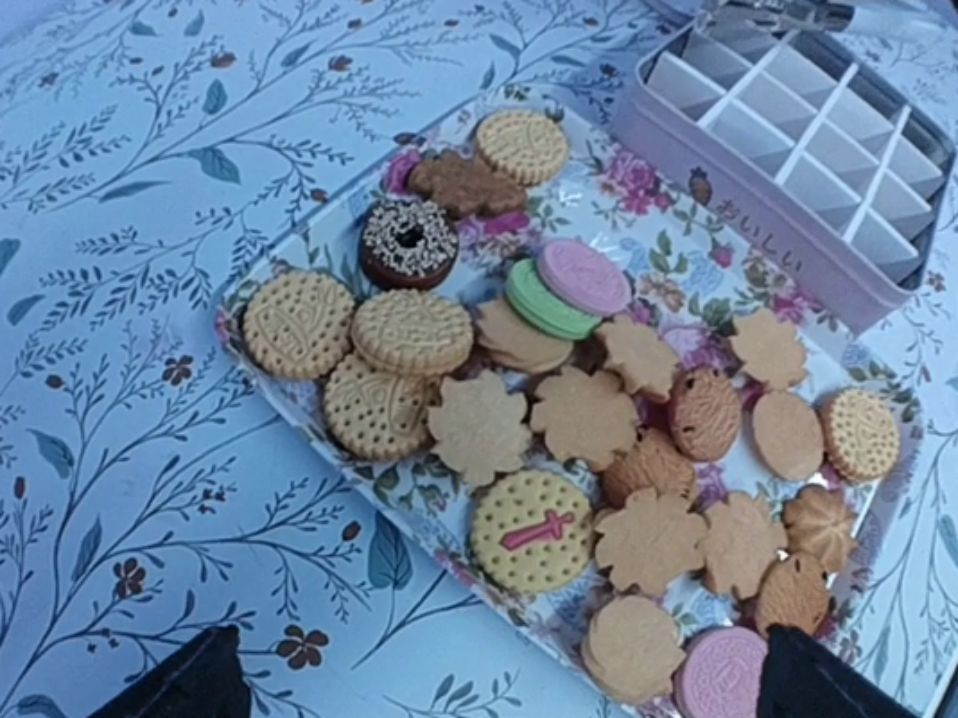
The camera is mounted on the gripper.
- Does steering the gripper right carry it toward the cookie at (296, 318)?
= no
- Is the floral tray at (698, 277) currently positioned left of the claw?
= no
